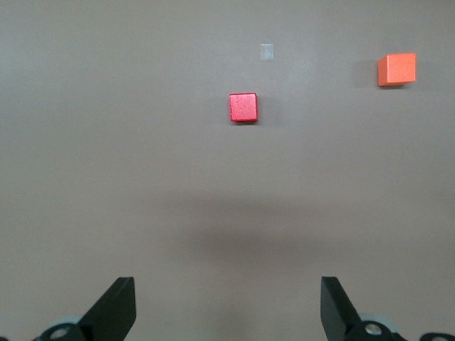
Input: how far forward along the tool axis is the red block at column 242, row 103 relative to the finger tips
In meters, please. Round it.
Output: ~0.42 m
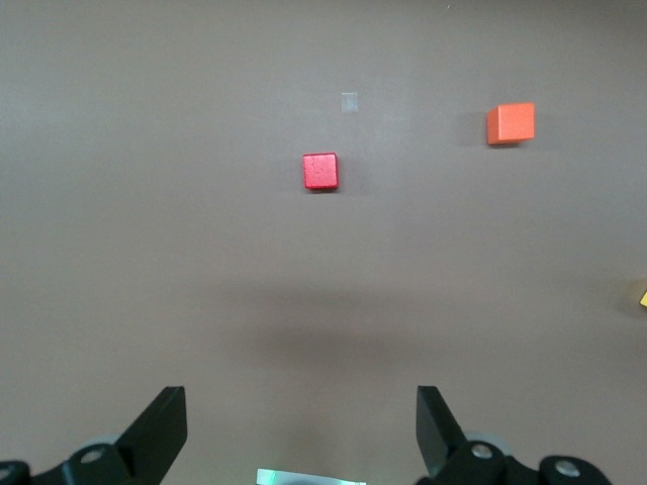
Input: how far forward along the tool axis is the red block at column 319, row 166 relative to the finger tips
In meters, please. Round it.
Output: ~0.42 m
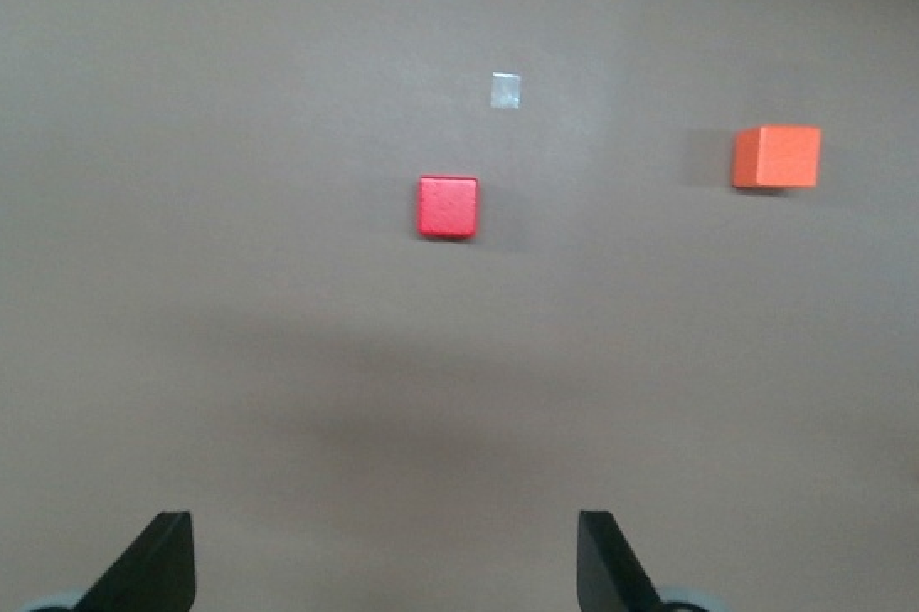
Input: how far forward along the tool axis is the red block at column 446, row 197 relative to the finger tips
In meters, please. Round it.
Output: ~0.39 m
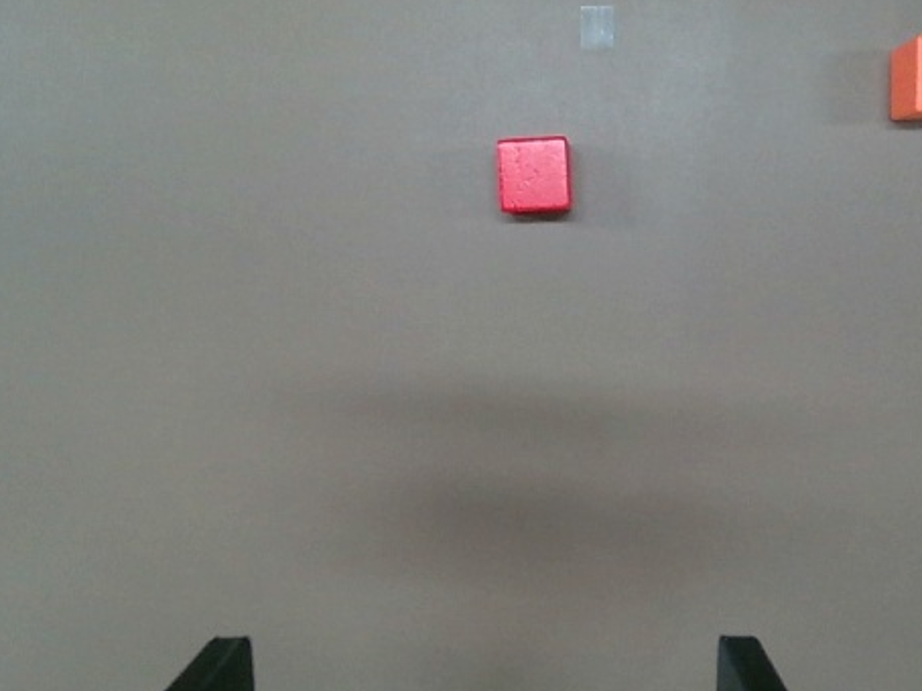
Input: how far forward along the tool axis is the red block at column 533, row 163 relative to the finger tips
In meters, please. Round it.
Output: ~0.39 m
